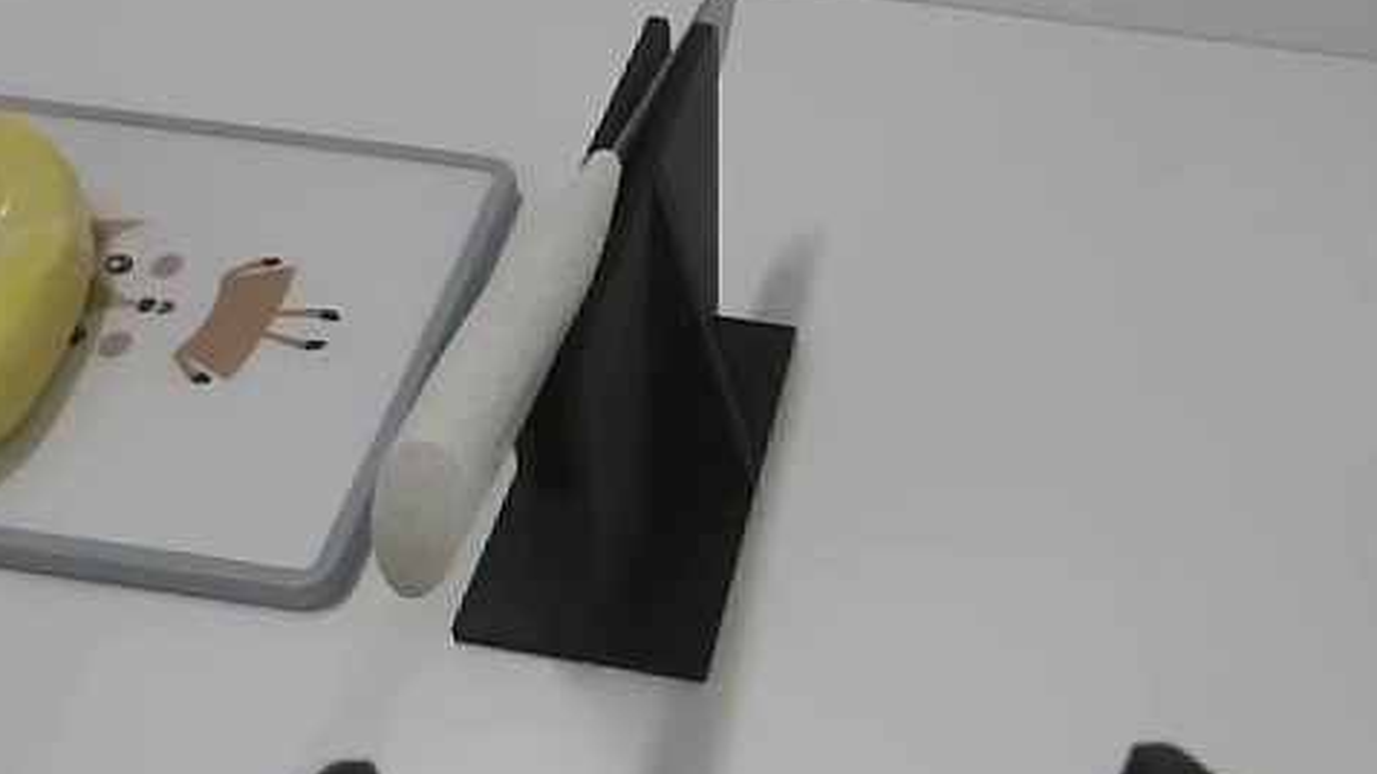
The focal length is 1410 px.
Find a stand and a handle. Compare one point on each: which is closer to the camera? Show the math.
Stand: at (639, 486), depth ≈ 41.8 cm
Handle: at (486, 368), depth ≈ 28.6 cm
Compare the depths: 28.6 < 41.8
Closer: handle
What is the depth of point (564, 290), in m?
0.32
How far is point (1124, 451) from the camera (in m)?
0.48
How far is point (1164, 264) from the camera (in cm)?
54.0
